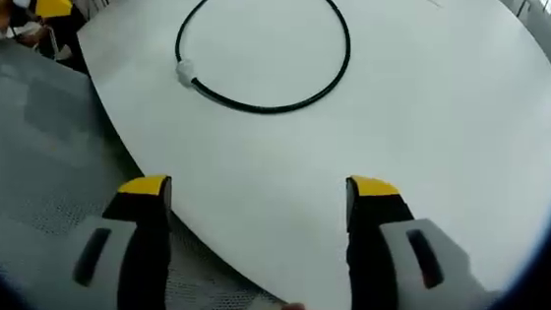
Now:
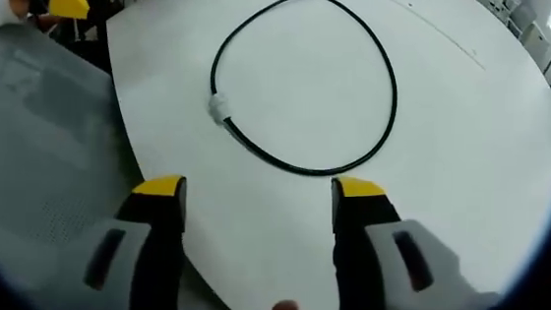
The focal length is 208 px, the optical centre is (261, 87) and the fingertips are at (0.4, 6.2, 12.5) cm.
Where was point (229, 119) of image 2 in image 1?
[196, 79]
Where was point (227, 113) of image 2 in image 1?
[193, 74]
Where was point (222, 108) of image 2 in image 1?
[189, 71]
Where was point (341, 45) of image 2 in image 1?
[293, 6]
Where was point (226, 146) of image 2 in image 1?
[196, 103]
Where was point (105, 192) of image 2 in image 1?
[103, 184]
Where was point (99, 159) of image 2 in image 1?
[94, 158]
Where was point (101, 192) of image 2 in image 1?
[99, 184]
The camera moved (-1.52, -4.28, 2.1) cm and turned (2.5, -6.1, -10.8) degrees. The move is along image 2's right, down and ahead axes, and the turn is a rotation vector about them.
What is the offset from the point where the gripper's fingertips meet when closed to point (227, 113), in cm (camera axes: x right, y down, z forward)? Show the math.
In image 1: (193, 74)
Lens distortion: small
With the camera's turn undone = (193, 74) rotated by (-2.5, 6.1, 10.8) degrees = (219, 73)
Parallax in y = 73 − 113 = -40 px
Pixels from centre = 73 − 87 = -14 px
Depth = (focal length × move down − pixels from centre × move ahead) / parallax = (208 × (-4.28) − (-14) × 2.1) / (-40) = (-890.24 − (-29.4)) / (-40) = -860.84 / (-40) = 21.5 cm
Right of the camera = (x − centre x) × depth / focal length = (227 − 261) × 21.5 / 208 = -3.5 cm
Down from the camera = (y − centre y) × depth / focal length = (113 − 87) × 21.5 / 208 = 2.7 cm
Offset = (right, down, depth) − fingertips = (-3.5, 2.7, 21.5) − (0.4, 6.2, 12.5) = (-3.9, -3.5, 9.0) cm
If I closed now, would that point be between the fingertips? no
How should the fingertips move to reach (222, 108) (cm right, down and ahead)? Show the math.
In image 1: (189, 71)
Lens distortion: small
With the camera's turn undone = (189, 71) rotated by (-2.5, 6.1, 10.8) degrees = (216, 70)
Parallax in y = 70 − 108 = -38 px
Pixels from centre = 70 − 87 = -17 px
Depth = (focal length × move down − pixels from centre × move ahead) / parallax = (208 × (-4.28) − (-17) × 2.1) / (-38) = (-890.24 − (-35.7)) / (-38) = -854.54 / (-38) = 22.5 cm
Right of the camera = (x − centre x) × depth / focal length = (222 − 261) × 22.5 / 208 = -4.2 cm
Down from the camera = (y − centre y) × depth / focal length = (108 − 87) × 22.5 / 208 = 2.3 cm
Offset = (right, down, depth) − fingertips = (-4.2, 2.3, 22.5) − (0.4, 6.2, 12.5) = (-4.6, -3.9, 10.0) cm
If I closed now, would that point be between the fingertips? no
